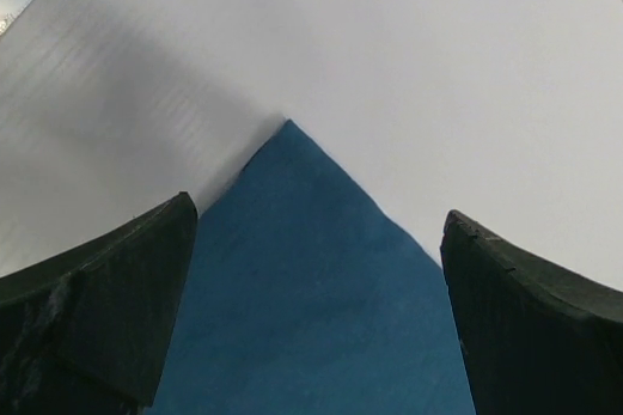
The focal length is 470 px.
Question: For this image, determine the depth of the blue cloth near column 315, row 336. A rough figure will do. Say it as you would aloud.
Answer: Nine inches

